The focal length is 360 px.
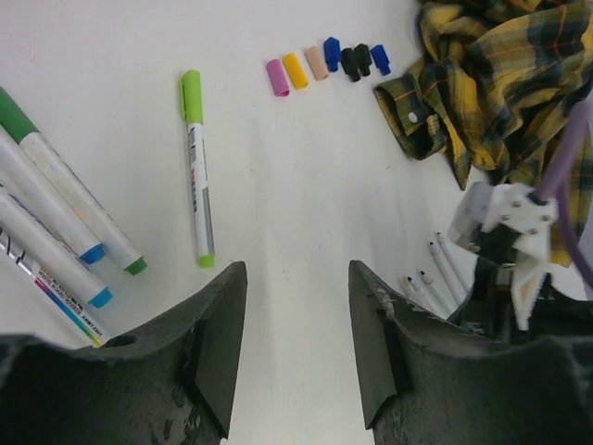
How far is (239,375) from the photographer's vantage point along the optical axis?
0.770ft

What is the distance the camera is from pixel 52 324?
183mm

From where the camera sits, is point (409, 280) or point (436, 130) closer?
point (409, 280)

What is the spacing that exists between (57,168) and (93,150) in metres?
0.027

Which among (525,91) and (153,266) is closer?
(153,266)

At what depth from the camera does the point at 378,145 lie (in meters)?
0.380

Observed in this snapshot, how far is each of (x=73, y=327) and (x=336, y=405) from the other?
190 millimetres

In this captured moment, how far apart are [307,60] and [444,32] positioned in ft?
0.718

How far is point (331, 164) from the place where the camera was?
0.331m

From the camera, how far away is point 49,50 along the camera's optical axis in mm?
212

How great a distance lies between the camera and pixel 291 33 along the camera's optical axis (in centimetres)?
34.2

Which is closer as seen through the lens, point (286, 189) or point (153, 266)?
point (153, 266)

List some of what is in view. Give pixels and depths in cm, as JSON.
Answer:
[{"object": "pen caps", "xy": [321, 65], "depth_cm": 34.5}, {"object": "light green cap", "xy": [190, 95], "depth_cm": 25.2}]

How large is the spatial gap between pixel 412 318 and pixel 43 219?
0.191 m

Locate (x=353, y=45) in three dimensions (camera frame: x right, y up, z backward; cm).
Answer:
(5.7, 19.4, -39.7)

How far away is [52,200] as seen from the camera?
0.613 feet

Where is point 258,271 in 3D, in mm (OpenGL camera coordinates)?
(-32, -36, -261)

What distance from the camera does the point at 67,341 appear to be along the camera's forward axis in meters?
0.185
